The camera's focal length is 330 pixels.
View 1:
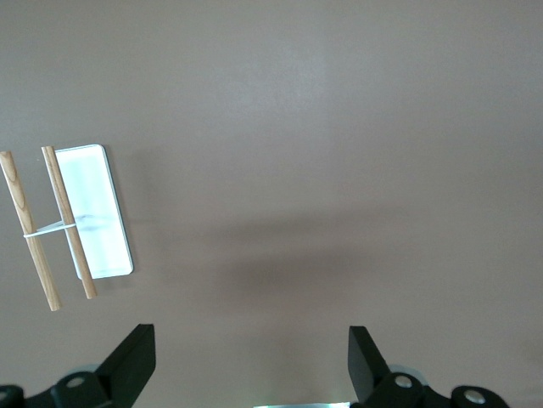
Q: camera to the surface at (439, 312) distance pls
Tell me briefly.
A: Its depth is about 61.3 centimetres.
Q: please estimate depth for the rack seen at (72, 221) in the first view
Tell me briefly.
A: Estimated at 50.7 centimetres.
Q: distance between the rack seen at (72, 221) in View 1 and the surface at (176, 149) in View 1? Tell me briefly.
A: Around 19.9 centimetres.
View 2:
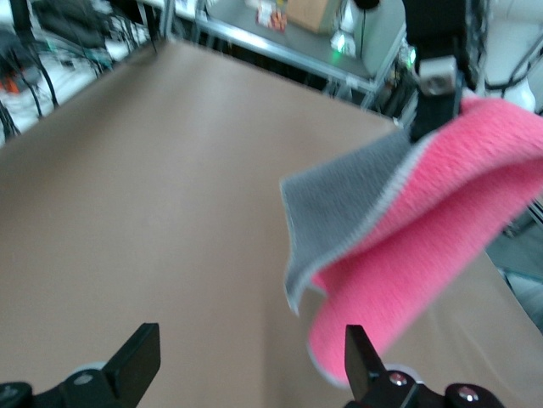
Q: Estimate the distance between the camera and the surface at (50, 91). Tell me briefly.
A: About 69.9 centimetres from the camera.
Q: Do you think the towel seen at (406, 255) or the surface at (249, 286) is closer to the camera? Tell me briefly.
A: That would be the towel seen at (406, 255).
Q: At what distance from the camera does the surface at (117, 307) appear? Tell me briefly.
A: Approximately 45.0 centimetres.
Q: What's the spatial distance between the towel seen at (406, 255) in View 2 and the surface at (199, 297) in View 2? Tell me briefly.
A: roughly 34.8 centimetres
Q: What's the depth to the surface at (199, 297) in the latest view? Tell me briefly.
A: About 50.5 centimetres from the camera.
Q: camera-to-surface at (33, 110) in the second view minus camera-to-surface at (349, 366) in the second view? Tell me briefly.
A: 53.4 centimetres more distance.
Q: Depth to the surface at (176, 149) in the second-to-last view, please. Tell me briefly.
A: Its depth is about 56.5 centimetres.
